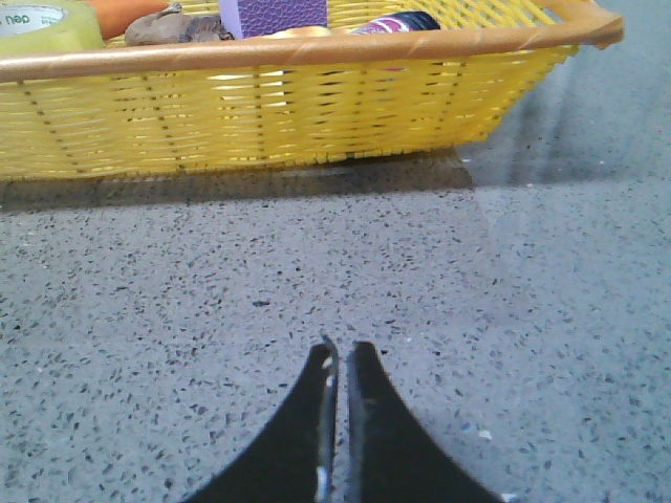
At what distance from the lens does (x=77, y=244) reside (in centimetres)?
22.1

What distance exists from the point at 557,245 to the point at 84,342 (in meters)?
0.187

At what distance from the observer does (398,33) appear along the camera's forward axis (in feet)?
0.630

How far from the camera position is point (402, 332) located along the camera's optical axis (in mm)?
181

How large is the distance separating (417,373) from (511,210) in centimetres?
10.7

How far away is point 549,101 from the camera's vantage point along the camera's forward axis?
33.8 centimetres

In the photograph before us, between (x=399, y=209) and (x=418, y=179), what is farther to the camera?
(x=418, y=179)

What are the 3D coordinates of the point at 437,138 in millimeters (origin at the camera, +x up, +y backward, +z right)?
(48, -244, 47)

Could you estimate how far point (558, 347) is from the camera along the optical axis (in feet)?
0.573

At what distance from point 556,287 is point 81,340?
174 mm

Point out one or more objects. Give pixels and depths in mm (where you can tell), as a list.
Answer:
- tape (42, 26)
- purple block (275, 16)
- yellow basket (261, 115): 219 mm

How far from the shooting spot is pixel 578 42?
196mm

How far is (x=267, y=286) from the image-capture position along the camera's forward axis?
200 mm

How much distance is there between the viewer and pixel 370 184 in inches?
10.15

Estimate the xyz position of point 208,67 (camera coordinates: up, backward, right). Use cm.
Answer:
(6.4, -19.0, -4.8)

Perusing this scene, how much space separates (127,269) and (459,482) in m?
0.175

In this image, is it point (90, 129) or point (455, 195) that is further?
point (455, 195)
